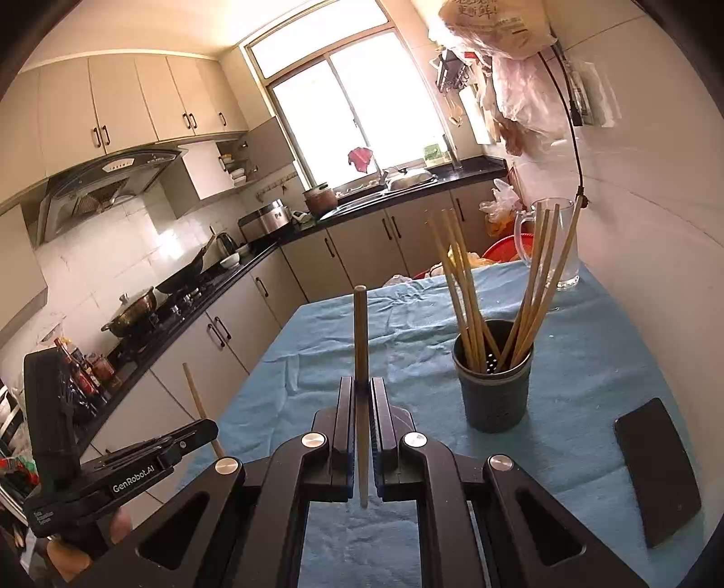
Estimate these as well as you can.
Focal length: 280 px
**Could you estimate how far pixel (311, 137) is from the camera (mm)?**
1846 mm.

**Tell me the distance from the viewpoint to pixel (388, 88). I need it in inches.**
59.1 in or so.

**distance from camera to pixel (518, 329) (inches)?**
The depth is 9.4 in.

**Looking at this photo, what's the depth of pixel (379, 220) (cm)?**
Somewhere near 148.2 cm.

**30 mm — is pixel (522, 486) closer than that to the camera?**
no

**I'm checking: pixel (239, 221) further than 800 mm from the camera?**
yes

